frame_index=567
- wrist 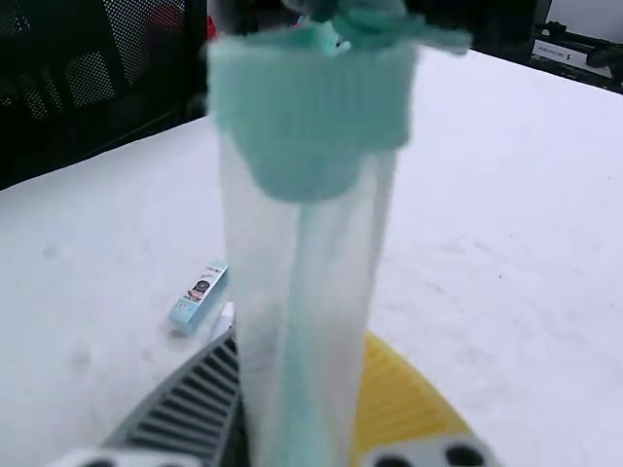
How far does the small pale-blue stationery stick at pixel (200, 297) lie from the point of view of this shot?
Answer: 11.4 in
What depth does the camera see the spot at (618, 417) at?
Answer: 9.5 in
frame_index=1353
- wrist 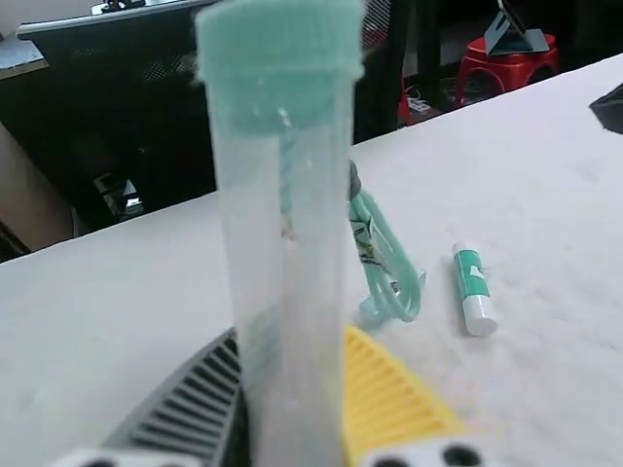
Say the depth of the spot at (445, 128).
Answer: 22.1 in
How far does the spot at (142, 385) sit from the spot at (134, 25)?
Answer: 14.6 in
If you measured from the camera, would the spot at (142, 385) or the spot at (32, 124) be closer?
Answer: the spot at (142, 385)
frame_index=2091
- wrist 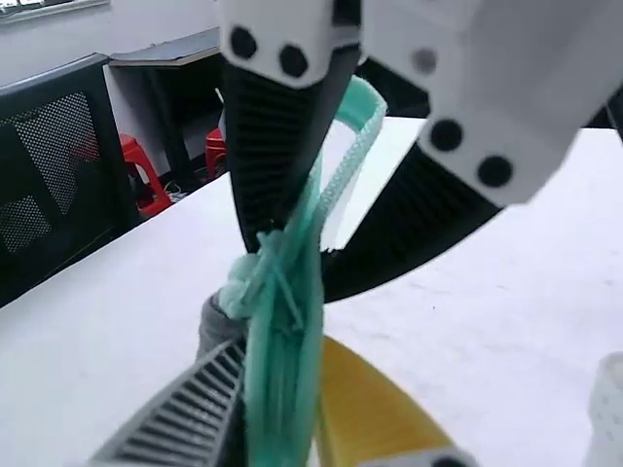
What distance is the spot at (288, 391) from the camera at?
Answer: 3.8 in
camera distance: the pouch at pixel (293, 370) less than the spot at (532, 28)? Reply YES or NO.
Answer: NO
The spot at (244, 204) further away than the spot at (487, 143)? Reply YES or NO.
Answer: YES
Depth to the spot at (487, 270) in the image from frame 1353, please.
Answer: 14.3 in
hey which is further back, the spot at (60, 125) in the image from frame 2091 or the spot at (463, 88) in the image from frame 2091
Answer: the spot at (60, 125) in the image from frame 2091
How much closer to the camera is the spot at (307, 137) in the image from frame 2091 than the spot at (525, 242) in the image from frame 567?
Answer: 9.6 in
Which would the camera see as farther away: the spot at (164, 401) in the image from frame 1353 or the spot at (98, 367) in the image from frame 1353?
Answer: the spot at (98, 367) in the image from frame 1353
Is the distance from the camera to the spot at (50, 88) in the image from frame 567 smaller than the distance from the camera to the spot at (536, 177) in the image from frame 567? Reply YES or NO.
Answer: NO
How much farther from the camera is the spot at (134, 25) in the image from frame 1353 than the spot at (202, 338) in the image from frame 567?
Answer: 7.6 in
